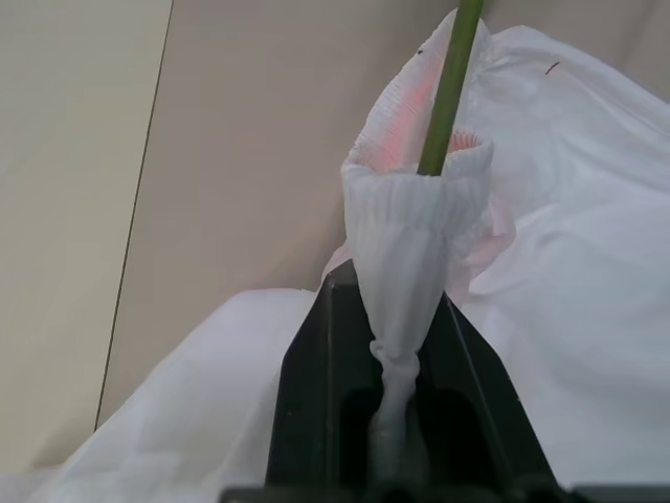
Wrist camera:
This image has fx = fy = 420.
depth to the point at (525, 292)	20.4 centimetres
farther from camera (the point at (342, 287) vs the point at (135, 347))	the point at (135, 347)
viewer distance to the point at (411, 322)	6.1 centimetres
the point at (369, 350) ↔ the point at (135, 347) distance	23.1 centimetres
the point at (369, 350) z-depth	6.1 centimetres
the point at (404, 349) z-depth	6.1 centimetres
measured depth of the point at (395, 458)	6.1 centimetres
